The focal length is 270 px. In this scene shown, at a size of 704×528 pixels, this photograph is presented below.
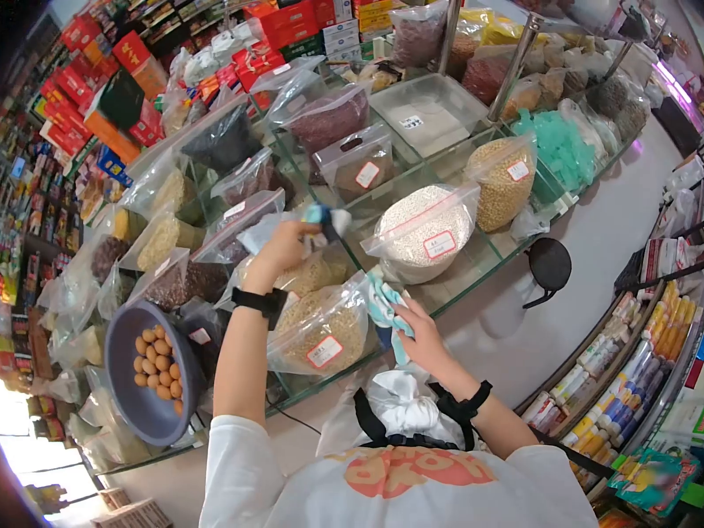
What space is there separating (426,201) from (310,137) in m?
0.315

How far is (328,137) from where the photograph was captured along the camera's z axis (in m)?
0.592

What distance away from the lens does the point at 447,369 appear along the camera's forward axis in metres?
0.383

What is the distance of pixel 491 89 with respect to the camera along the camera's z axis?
0.729 meters

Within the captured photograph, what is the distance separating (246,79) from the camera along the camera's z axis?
1.297 m

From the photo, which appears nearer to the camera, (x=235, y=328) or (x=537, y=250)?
(x=235, y=328)

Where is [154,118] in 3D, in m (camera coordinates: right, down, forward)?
(-1.321, -0.938, 1.224)

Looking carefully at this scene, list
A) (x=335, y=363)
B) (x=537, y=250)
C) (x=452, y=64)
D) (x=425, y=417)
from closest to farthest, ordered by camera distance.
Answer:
(x=425, y=417)
(x=335, y=363)
(x=452, y=64)
(x=537, y=250)

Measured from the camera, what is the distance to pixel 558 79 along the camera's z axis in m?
0.658

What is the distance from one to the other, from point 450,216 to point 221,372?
19.14 inches

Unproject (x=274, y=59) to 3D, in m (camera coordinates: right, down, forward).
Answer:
(-0.503, -1.253, 1.273)

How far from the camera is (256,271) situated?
1.231ft

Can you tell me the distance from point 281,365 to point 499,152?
0.663m

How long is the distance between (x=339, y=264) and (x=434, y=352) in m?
0.414

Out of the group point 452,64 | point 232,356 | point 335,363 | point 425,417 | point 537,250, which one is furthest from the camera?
point 537,250

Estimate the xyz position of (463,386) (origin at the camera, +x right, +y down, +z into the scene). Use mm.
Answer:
(171, 193, 365)

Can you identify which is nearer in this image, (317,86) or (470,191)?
(470,191)

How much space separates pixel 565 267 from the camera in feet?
3.460

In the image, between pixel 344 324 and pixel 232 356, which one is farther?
pixel 344 324

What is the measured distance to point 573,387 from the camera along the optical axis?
971 millimetres

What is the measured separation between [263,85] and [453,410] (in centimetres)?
102.3

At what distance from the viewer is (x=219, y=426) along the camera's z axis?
26.1 cm

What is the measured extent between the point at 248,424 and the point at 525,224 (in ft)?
2.297
